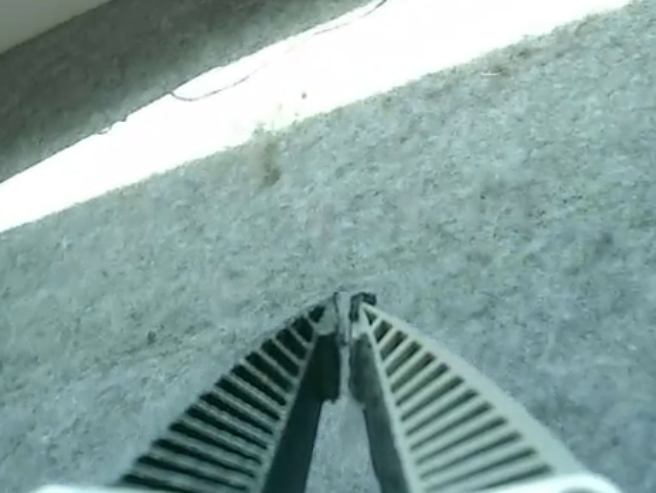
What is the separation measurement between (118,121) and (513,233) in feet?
0.835

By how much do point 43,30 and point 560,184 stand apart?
41.1cm

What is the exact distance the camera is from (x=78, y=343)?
31.0 cm

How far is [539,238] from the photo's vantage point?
0.238 metres

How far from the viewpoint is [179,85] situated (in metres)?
0.381

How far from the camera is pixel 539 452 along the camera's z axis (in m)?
0.079

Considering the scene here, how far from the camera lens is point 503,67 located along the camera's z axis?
28.6 centimetres

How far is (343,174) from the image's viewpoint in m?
0.293

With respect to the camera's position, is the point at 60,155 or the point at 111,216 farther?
the point at 60,155

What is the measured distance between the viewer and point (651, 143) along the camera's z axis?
0.238 metres

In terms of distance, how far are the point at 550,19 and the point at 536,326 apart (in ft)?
0.502

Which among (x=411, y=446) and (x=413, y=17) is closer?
(x=411, y=446)

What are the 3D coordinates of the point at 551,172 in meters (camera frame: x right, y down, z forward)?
(0.089, -0.030, 0.249)

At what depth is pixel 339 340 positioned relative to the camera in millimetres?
119

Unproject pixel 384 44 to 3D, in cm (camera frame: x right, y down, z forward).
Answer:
(2.9, -10.5, 32.6)

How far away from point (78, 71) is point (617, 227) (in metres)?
0.359

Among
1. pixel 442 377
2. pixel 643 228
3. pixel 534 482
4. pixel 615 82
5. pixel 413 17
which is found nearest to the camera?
pixel 534 482

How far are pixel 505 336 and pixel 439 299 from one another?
29mm

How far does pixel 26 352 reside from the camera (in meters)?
0.322

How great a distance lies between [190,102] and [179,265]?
0.360 ft

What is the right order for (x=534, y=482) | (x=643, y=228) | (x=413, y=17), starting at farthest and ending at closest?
1. (x=413, y=17)
2. (x=643, y=228)
3. (x=534, y=482)

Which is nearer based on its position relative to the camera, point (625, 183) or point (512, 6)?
point (625, 183)

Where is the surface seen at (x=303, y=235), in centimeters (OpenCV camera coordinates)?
(-1.1, -0.5, 28.6)
